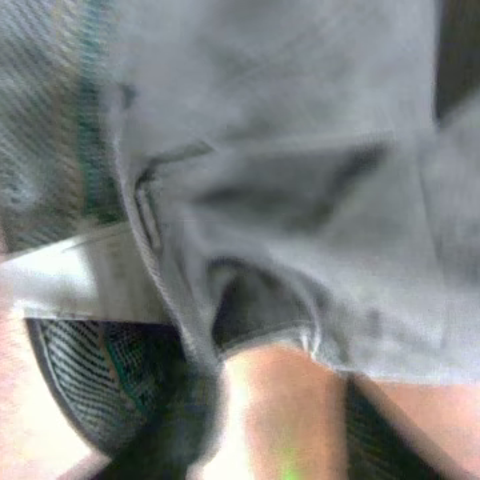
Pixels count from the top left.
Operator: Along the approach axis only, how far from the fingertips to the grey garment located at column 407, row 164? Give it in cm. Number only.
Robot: 6.6
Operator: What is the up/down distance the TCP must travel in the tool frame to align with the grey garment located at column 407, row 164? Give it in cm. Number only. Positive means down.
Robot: -3.3
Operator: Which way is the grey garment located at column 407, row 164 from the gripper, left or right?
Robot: right
